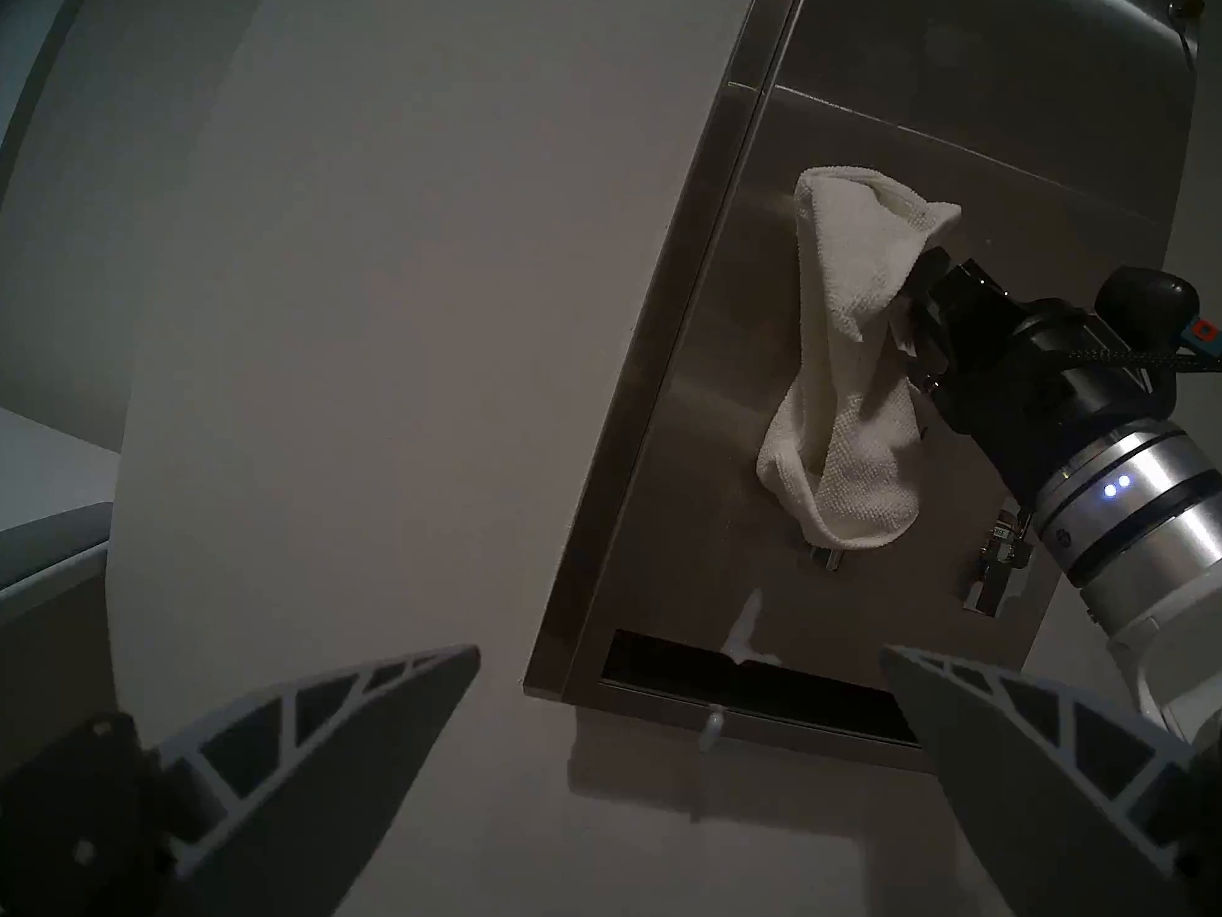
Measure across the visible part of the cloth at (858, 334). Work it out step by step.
Actual size: about 20.4 cm
Edge pixels: (827, 548), (882, 174)
Apparent size = sqrt((882 - 827)^2 + (548 - 174)^2) = 378 px
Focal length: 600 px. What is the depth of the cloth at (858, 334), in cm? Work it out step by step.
Depth = focal length * actual size / apparent size = 600 * 20.4 / 378 = 32.4 cm
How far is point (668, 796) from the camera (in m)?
0.443
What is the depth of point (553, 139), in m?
0.361
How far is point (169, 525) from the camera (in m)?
0.365
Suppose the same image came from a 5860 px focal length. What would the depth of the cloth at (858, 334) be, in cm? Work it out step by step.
Depth = focal length * actual size / apparent size = 5860 * 20.4 / 378 = 316.3 cm
